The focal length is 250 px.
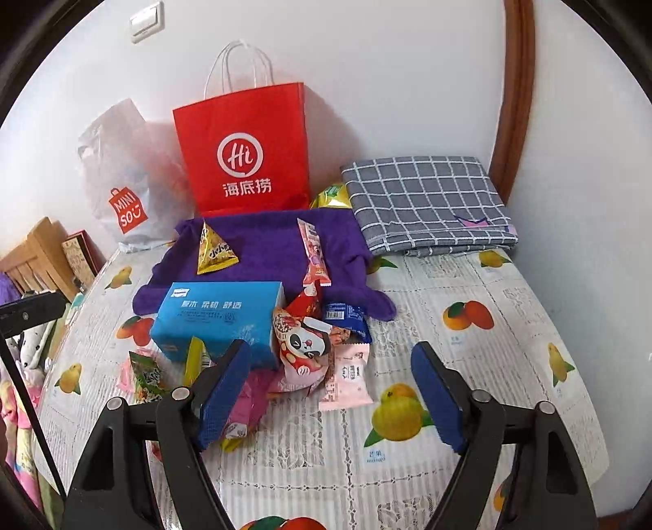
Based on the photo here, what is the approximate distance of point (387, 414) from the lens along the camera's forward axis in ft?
0.721

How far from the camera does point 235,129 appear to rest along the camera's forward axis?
340 millimetres

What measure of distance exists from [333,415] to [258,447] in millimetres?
82

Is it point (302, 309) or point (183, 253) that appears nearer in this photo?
point (302, 309)

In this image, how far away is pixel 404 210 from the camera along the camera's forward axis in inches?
17.04

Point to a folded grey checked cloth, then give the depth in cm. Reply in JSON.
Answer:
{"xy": [428, 202], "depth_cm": 44.8}

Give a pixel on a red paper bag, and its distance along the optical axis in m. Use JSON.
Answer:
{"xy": [245, 153], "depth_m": 0.372}

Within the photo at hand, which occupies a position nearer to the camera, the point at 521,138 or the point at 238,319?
the point at 238,319

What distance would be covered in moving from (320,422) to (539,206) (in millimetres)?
592

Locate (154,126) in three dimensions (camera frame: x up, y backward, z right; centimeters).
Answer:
(33.7, -37.7, -39.3)

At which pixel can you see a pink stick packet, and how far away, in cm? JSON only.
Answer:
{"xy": [314, 257], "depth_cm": 36.0}

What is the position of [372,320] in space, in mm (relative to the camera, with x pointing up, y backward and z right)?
(-53, -309, 51)

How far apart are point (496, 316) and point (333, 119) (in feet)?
1.507

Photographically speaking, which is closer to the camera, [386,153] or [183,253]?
[183,253]

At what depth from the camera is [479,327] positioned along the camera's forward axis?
0.288 m

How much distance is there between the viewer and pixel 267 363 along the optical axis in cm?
24.5

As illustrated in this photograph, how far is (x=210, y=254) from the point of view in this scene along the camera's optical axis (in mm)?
371

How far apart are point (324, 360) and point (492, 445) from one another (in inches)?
7.89

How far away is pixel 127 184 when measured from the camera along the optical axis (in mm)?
332

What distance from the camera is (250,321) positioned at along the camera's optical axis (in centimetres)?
23.8

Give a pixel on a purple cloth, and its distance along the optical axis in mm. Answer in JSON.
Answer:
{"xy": [269, 249], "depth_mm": 418}

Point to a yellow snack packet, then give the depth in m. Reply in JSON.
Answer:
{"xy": [214, 251], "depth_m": 0.374}

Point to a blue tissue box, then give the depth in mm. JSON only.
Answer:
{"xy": [216, 316], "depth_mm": 243}
